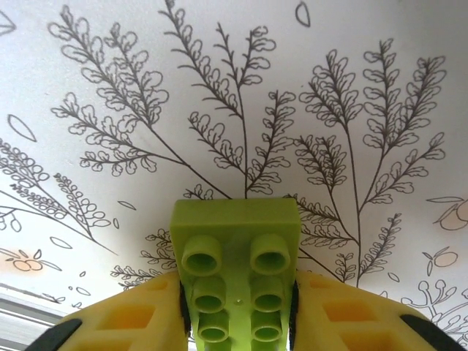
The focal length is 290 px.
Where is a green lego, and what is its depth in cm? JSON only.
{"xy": [236, 246], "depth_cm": 7.0}
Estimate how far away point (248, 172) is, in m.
0.070
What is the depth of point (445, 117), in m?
0.061
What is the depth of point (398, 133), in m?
0.064
